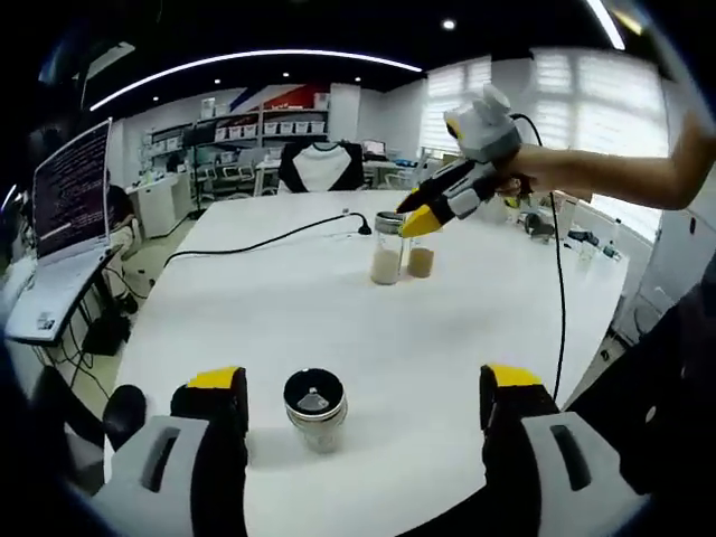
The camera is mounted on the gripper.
The z-distance from the camera to the white table located at 336,313 is thirty-five centimetres.
The point at 440,244 lies at a distance from the white table located at 336,313 of about thirty-nine centimetres.
Looking at the point at 440,244 and the point at 212,103, what sits nearer the lens is the point at 440,244.
The actual distance between the point at 461,215 and the point at 207,331 is close to thirty-eight centimetres.
